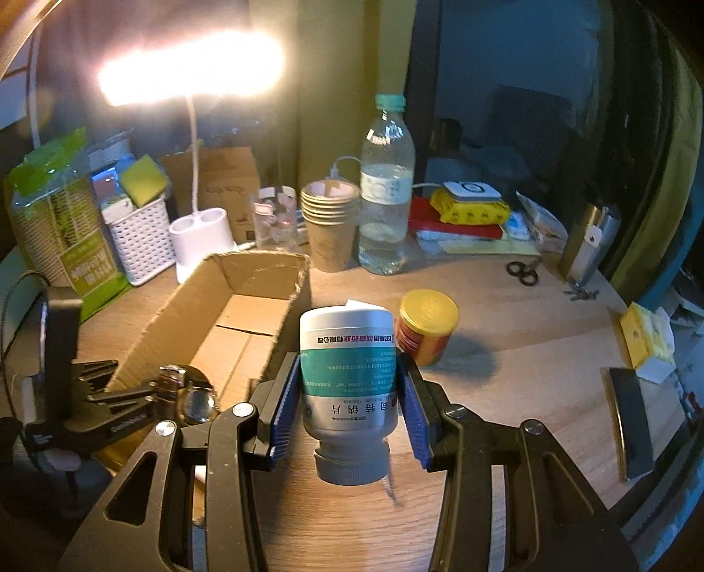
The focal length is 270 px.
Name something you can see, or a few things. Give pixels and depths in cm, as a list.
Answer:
- worktop (506, 352): 27.3 cm
- inverted pill bottle (349, 374): 9.6 cm

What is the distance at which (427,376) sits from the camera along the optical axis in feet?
0.836

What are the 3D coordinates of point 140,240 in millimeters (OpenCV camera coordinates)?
(-303, -69, 308)

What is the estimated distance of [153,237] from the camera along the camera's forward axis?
32.6 centimetres

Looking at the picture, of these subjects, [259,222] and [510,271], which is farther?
[510,271]

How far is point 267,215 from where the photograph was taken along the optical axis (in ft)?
1.045

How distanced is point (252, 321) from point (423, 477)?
241mm

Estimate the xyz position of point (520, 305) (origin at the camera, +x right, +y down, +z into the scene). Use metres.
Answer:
(0.247, 0.026, 0.330)

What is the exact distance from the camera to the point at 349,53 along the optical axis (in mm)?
311

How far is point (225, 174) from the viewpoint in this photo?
0.340 metres

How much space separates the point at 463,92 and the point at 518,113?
16.0 centimetres

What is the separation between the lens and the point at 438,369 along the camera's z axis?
0.261 metres

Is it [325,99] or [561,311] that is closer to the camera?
[561,311]

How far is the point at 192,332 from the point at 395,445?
0.234 m

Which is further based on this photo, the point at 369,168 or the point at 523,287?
the point at 523,287

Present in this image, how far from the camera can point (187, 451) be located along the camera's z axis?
0.061 metres

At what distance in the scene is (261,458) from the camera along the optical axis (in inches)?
2.49

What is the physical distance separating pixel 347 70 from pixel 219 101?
0.718 ft
